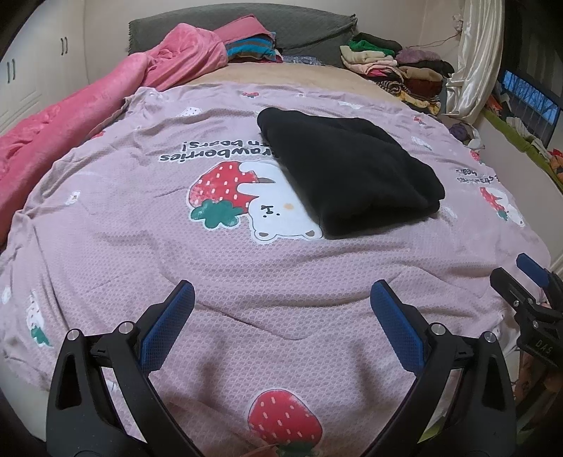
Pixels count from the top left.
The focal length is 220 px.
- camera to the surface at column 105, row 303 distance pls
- It's roughly 5.3 in from the lens.
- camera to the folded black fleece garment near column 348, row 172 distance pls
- It's roughly 7.9 in from the lens.
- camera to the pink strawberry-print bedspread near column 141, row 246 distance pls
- It's roughly 7.2 in from the lens.
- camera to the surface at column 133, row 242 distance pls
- It's roughly 7.3 in from the lens.
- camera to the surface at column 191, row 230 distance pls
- It's roughly 8.3 in from the lens.
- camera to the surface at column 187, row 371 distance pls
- It's roughly 4.7 in from the lens.
